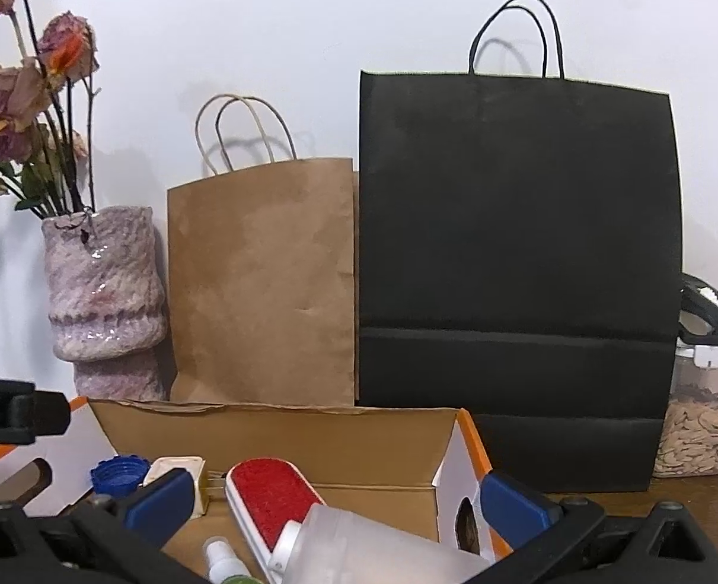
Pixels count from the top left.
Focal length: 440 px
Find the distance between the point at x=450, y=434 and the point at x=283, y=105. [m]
About 0.354 meters apart.
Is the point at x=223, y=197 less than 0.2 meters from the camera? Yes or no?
No.
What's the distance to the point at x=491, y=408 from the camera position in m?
Depth: 0.309 meters.
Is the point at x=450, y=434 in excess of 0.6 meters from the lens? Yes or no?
No.
